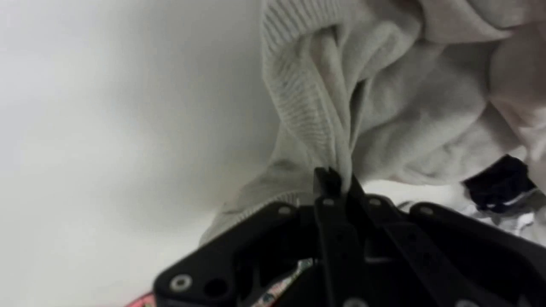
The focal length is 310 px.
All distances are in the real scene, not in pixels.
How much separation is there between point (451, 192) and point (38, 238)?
1.606 ft

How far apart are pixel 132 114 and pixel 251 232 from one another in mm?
183

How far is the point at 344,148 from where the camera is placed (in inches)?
6.30

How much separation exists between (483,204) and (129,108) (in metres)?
0.45

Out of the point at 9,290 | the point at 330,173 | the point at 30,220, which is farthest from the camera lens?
the point at 9,290

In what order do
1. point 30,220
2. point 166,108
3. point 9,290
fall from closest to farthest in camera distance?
point 166,108 → point 30,220 → point 9,290

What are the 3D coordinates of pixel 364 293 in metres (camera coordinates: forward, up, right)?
(0.073, -0.032, 0.021)

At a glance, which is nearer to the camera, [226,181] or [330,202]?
[330,202]

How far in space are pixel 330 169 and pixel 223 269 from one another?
8.7 centimetres

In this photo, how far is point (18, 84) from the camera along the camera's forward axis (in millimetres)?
212

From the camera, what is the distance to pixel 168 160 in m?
0.28

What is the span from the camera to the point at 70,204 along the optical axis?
0.940 feet

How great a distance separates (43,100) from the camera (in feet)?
0.73

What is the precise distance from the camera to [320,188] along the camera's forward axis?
144mm

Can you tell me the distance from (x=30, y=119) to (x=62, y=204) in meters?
0.09

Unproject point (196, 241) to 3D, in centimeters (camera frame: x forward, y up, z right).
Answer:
(36.6, -10.1, -9.2)

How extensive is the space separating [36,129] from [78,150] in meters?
0.03

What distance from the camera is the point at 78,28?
0.657 feet

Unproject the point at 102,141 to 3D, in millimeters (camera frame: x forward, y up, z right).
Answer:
(255, 11, -140)

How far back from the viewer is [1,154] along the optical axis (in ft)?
0.79

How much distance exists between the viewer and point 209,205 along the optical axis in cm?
33.1

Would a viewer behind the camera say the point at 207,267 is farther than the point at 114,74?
No
